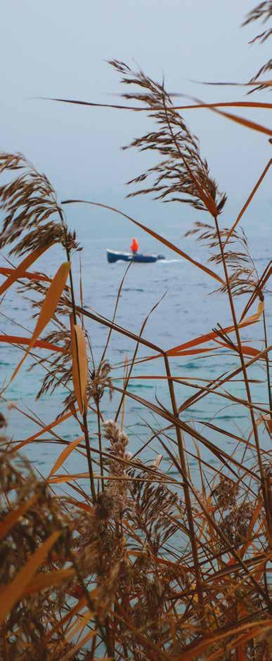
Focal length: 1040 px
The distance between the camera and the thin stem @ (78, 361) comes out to five feet.
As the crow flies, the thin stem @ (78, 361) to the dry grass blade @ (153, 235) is one foot.
